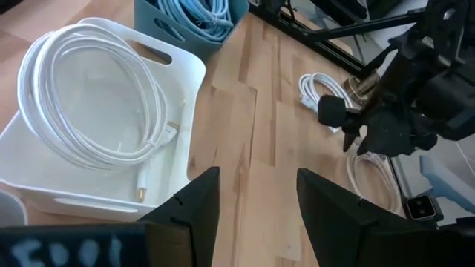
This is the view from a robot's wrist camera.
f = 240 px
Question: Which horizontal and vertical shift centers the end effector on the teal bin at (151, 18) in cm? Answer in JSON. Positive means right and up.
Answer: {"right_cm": -13.4, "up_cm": 9.4}

